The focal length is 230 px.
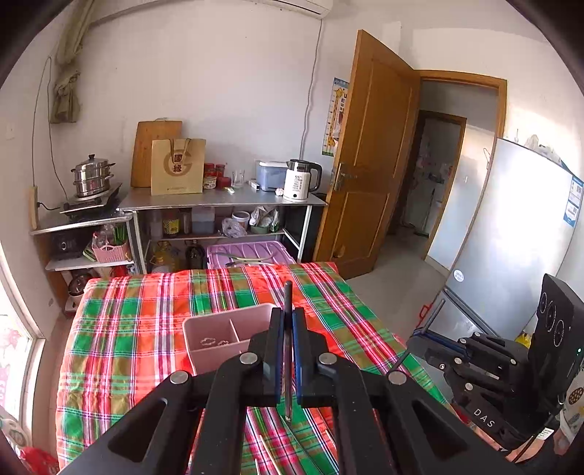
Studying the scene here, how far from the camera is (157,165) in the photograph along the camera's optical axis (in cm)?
100.0

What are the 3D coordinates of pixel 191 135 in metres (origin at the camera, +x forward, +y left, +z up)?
(1.222, 0.642, 0.795)

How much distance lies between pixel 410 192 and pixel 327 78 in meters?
2.46

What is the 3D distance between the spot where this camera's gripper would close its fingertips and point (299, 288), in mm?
497

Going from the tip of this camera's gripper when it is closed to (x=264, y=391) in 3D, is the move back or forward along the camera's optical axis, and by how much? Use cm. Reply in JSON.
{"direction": "back", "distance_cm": 6.2}

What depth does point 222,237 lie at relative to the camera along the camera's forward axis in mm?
1493

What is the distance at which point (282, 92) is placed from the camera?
1290 millimetres

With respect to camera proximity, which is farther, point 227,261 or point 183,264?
point 183,264

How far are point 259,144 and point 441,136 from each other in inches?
113.93

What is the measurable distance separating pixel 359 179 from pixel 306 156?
1.587ft

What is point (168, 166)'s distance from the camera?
3.395 ft

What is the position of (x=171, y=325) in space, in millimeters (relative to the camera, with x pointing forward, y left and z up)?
(428, 258, -152)

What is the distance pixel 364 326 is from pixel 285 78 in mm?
1621

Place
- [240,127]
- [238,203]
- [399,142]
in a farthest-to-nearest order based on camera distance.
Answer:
1. [399,142]
2. [240,127]
3. [238,203]

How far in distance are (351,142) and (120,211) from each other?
1.37 m

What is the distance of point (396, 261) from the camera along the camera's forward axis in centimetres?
249.2

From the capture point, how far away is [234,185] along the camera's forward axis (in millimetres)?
1419

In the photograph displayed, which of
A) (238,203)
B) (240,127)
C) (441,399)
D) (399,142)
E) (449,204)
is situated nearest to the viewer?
(441,399)

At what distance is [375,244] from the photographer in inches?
76.69

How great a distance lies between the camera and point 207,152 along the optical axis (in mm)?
1328

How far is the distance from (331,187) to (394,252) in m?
1.78

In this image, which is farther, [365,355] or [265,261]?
[265,261]

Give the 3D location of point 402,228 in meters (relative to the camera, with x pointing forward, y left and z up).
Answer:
(3.330, -1.842, 0.446)

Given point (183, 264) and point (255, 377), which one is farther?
point (183, 264)

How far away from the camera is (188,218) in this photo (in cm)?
138.4

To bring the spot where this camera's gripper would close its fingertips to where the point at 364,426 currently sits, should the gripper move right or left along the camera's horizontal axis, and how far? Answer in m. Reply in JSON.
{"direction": "right", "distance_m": 0.021}

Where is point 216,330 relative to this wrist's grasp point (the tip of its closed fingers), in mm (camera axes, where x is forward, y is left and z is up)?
(194, 114, -82)
